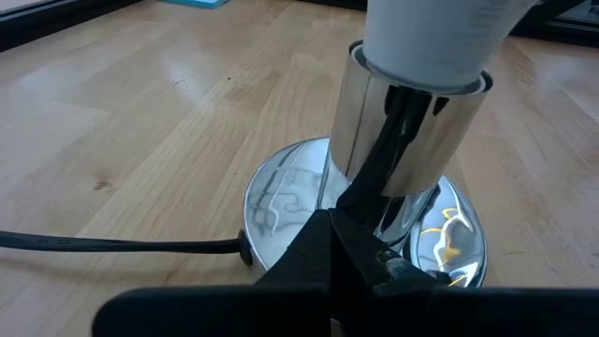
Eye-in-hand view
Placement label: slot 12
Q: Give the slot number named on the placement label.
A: The placement label names slot 12.
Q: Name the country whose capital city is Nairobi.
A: Nairobi is the capital city of Kenya.
Q: Depth estimate for the shiny silver socket at pixel (402,168), please.
A: 90 mm.
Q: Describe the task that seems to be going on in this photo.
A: A white bulb-like object seems to be being fitted into or removed from a shiny metal lamp socket.
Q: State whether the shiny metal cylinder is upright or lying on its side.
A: Upright, with a slight tilt
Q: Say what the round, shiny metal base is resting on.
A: The round, shiny metal base is resting on a light wooden surface.
